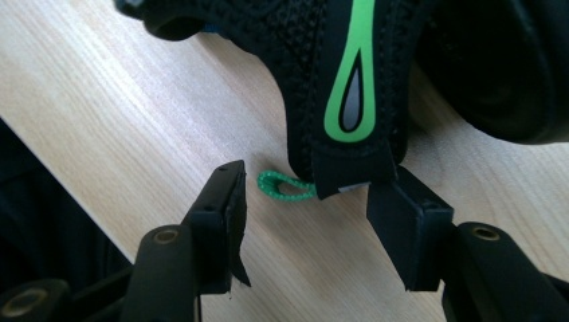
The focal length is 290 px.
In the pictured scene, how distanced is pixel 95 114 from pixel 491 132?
142mm

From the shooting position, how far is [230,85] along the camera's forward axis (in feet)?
0.378

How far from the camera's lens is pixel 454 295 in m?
0.065

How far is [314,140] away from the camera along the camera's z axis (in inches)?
2.52

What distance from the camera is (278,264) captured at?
120 mm

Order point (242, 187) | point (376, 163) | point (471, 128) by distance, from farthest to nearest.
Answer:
point (471, 128), point (242, 187), point (376, 163)

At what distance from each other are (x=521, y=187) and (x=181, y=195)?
132 mm

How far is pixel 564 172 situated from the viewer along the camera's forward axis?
10.7 cm

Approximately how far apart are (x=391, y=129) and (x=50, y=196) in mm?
230

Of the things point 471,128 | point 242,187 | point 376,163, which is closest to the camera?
point 376,163

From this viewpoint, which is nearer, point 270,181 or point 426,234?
point 426,234

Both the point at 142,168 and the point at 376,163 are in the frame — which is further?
the point at 142,168

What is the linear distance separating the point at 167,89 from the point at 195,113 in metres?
0.015

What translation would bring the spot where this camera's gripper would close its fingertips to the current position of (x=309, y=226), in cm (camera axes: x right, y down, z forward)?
(0.1, 2.0, 0.5)

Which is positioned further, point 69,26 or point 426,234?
point 69,26

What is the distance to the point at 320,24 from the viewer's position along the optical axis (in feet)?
0.177

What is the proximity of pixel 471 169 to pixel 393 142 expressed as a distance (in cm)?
6.9

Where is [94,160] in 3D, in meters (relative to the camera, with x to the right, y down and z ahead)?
(-0.080, 0.000, 0.123)

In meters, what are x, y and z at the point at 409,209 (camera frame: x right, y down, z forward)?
(0.030, 0.012, 0.070)

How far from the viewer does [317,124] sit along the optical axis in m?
0.062

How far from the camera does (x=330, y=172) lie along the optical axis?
69 millimetres

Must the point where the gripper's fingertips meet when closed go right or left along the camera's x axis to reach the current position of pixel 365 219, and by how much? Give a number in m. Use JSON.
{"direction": "right", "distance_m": 0.023}

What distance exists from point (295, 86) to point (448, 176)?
82 millimetres

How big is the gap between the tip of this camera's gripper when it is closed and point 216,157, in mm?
37

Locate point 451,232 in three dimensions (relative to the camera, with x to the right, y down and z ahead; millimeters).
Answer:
(39, 17, 68)

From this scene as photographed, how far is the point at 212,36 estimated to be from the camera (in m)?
0.114

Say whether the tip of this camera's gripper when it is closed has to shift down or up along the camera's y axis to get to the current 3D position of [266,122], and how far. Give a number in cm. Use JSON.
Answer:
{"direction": "up", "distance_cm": 2.2}
